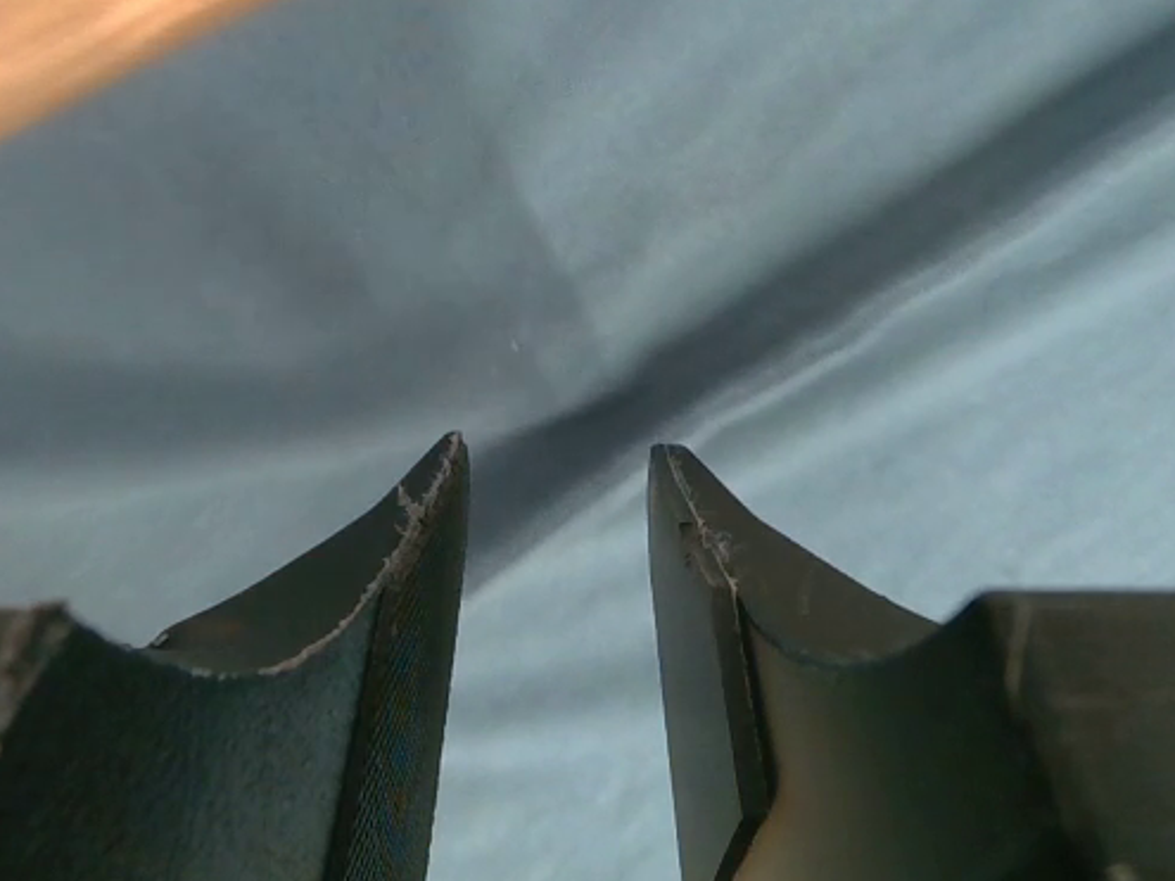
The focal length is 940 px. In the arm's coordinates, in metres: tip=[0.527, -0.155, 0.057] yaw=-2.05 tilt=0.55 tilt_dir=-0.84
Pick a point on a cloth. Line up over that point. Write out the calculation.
Cloth: at (853, 131)
Spot straight below the gripper: (523, 362)
Error right in the image ~ 0.066 m
Error up in the image ~ 0.043 m
Image right, in the arm's axes = (cos(yaw), sin(yaw)) = (cos(-2.05), sin(-2.05)) = (-0.461, -0.887)
Image up, in the arm's axes = (-sin(yaw), cos(yaw)) = (0.887, -0.461)
Move = error right * image right + error up * image up = 0.066 * (-0.461, -0.887) + 0.043 * (0.887, -0.461) = (0.008, -0.078) m
Target = tip + move = (0.527, -0.155) + (0.008, -0.078) = (0.535, -0.233) m
Distance to move = sqrt(0.008**2 + (-0.078)**2) = 0.078 m
Lined up before the move (within 0.02 m)? 0.078 >= 0.02, so no
